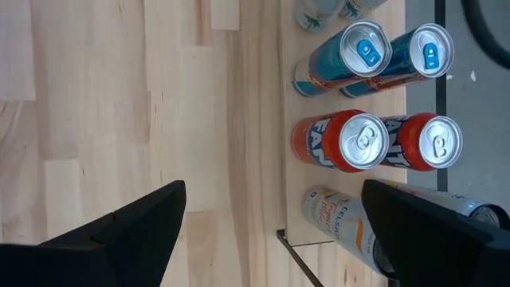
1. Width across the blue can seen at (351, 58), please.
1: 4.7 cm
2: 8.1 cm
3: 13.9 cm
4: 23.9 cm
1
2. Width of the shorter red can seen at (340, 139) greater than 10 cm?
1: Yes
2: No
2
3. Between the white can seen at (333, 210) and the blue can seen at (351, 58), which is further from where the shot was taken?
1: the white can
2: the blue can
1
